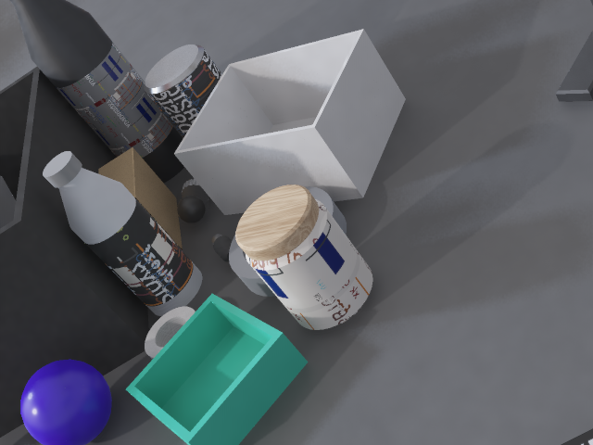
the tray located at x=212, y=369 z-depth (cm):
73.5
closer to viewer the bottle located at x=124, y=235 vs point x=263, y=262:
point x=263, y=262
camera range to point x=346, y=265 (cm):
67.4
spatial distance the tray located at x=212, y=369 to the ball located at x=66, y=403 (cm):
11.7
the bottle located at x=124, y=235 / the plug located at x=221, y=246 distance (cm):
9.5
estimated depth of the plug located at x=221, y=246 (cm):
82.4
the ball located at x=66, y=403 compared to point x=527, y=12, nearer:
ball located at x=66, y=403
